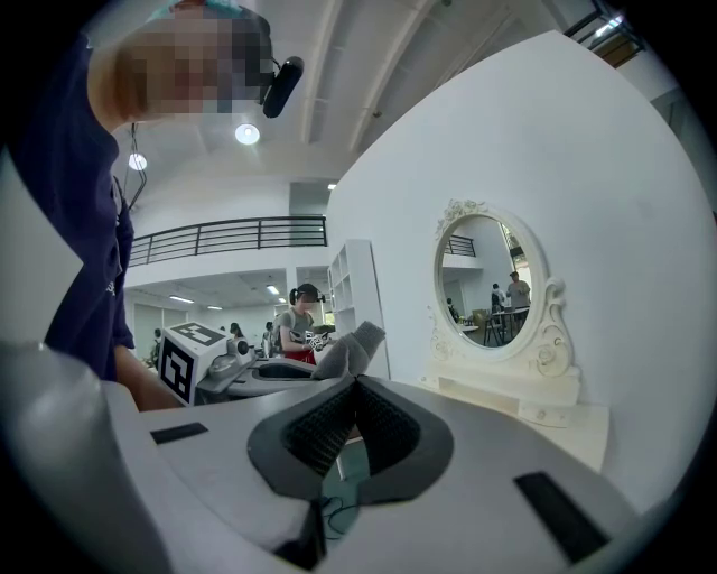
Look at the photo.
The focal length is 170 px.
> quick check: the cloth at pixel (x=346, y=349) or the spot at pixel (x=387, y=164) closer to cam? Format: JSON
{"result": "cloth at pixel (x=346, y=349)"}
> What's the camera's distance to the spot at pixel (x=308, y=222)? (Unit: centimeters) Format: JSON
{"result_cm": 386.7}
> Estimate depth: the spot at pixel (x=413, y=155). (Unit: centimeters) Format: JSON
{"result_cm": 87.1}
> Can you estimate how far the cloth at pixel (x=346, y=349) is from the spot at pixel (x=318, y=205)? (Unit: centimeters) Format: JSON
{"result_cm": 474.3}
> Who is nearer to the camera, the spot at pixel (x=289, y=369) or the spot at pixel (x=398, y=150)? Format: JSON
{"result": "spot at pixel (x=289, y=369)"}
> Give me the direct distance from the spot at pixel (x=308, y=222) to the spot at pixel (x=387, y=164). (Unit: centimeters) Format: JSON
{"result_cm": 310.9}
